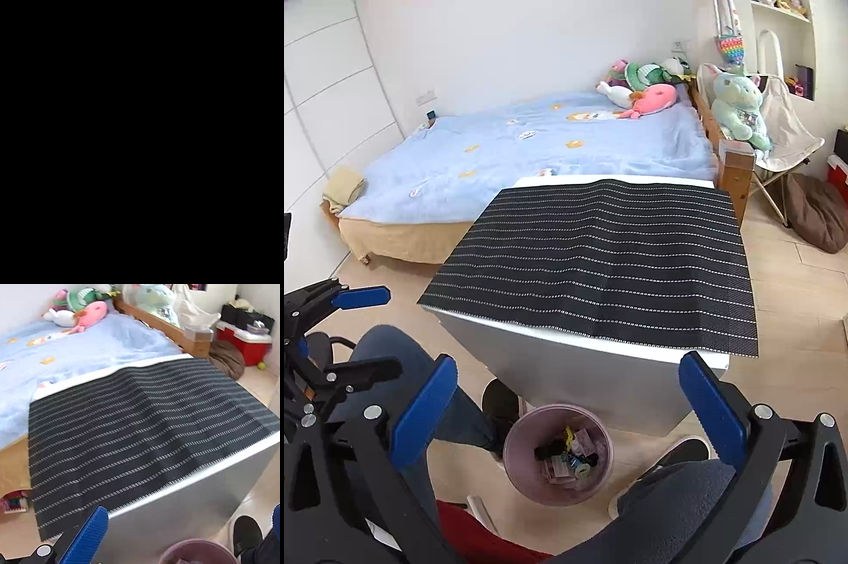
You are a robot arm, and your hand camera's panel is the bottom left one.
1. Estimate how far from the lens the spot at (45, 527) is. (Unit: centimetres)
It's about 20.5 centimetres away.
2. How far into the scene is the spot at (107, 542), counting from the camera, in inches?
Around 10.2 inches.
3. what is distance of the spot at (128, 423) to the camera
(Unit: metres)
It's roughly 0.323 metres from the lens.
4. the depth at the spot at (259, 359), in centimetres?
Somewhere near 149.5 centimetres.
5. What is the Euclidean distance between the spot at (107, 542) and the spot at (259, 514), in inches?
Around 25.8 inches.
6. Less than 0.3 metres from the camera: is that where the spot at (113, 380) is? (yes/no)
no
